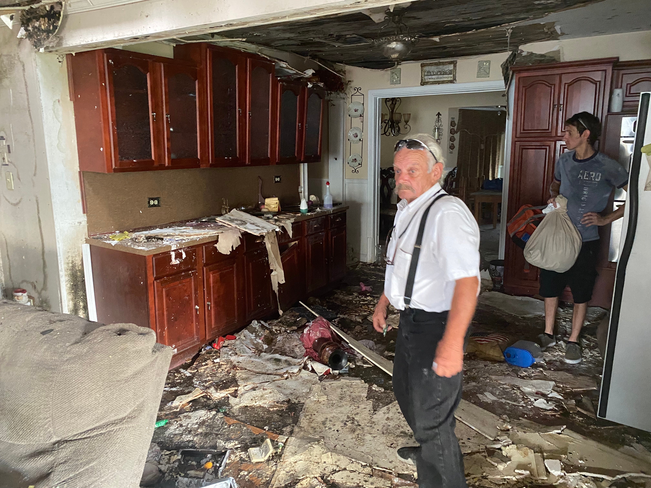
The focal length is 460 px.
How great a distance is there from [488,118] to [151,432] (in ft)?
29.5

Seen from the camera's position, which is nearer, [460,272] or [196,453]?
[460,272]

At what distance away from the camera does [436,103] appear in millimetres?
8328

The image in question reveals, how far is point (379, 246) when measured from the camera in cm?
607

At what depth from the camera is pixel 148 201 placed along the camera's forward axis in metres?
3.56

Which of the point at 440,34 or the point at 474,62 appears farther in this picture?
the point at 474,62

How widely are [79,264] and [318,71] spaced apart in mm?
3366

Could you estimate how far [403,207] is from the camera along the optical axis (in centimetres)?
198

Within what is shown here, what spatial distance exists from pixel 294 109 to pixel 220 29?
96.6 inches

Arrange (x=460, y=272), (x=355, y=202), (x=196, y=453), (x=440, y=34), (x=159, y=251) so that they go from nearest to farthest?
(x=460, y=272), (x=196, y=453), (x=159, y=251), (x=440, y=34), (x=355, y=202)

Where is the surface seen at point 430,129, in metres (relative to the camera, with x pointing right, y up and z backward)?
(1.91, 2.09, -8.44)

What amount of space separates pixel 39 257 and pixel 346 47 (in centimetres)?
324

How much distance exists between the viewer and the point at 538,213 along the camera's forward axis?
12.6 feet

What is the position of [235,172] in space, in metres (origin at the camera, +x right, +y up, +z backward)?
(-0.85, 0.68, -4.38)

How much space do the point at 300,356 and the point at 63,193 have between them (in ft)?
6.37

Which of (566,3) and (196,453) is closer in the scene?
(196,453)

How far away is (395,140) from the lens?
28.0 ft

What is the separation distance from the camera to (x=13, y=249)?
3383 millimetres

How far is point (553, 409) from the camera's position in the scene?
2.72m

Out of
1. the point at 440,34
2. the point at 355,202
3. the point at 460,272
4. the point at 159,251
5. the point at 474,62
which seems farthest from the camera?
the point at 355,202

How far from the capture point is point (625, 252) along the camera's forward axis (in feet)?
7.63

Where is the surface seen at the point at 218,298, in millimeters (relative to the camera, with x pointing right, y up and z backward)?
(-805, -411, -3484)

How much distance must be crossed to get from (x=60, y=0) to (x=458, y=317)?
2658 millimetres
